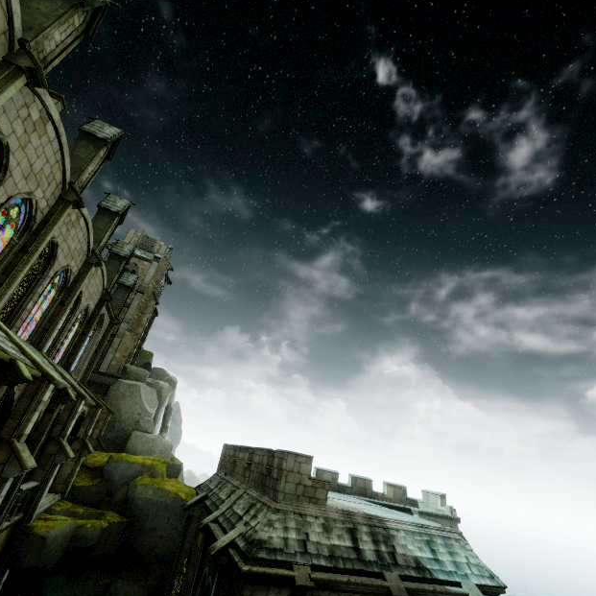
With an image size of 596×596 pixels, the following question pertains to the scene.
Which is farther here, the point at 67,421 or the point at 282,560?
the point at 67,421

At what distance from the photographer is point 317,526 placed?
12.0m

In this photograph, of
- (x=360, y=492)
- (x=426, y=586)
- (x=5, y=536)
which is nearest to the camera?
(x=426, y=586)

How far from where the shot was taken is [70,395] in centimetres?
1367

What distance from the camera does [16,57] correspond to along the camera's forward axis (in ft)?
29.3

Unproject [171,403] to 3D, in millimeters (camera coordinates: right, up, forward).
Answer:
(-15701, -13032, 37528)

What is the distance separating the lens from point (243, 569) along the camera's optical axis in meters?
9.68

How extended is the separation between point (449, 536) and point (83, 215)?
80.2ft

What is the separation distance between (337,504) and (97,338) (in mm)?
23956

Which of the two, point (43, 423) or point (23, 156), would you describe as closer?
point (23, 156)

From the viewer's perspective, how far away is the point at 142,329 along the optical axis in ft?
110

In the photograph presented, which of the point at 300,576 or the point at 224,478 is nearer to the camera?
the point at 300,576

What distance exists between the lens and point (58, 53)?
10.5m

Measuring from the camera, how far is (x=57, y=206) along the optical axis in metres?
13.6

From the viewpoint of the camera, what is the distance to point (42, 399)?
10956mm

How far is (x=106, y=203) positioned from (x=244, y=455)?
18.8 m

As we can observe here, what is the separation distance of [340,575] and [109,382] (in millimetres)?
27017

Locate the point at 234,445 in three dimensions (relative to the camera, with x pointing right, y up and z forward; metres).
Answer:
(-4.57, -10.56, 21.75)

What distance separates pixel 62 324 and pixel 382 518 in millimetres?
21287

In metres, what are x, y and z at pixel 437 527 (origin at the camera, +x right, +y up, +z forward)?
(6.54, -10.84, 14.46)

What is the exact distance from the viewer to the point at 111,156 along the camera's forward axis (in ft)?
54.2

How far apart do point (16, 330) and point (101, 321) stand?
1345 cm

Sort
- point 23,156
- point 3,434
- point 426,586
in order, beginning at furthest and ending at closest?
point 426,586, point 23,156, point 3,434
